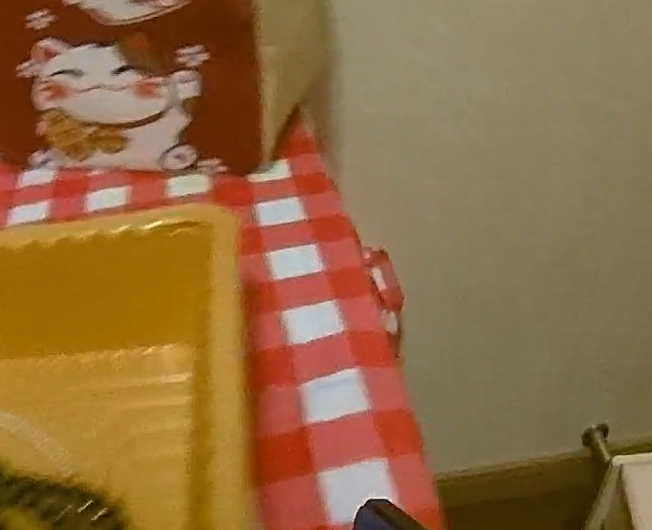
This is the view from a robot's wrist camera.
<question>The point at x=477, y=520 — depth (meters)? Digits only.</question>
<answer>1.178</answer>
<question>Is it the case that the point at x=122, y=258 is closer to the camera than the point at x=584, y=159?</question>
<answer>yes</answer>
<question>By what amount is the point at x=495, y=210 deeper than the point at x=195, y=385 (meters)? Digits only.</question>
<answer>0.557</answer>
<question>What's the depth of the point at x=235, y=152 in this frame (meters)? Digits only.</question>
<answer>0.508</answer>
